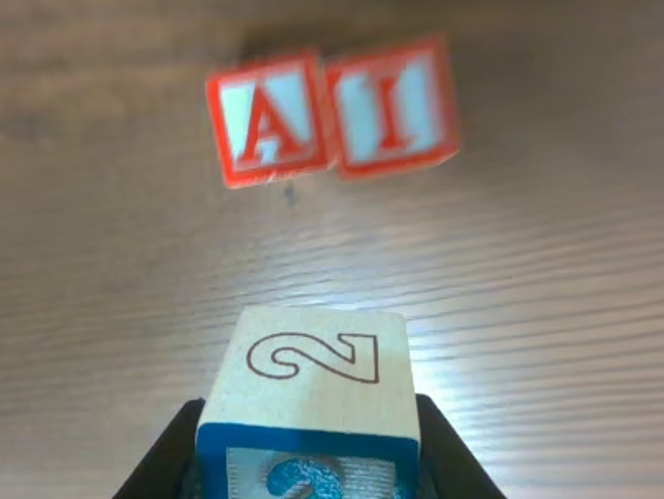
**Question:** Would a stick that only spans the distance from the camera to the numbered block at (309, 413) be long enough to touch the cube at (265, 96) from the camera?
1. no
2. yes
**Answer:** 1. no

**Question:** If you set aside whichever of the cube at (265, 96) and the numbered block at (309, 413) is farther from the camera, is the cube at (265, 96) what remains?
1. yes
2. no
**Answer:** 2. no

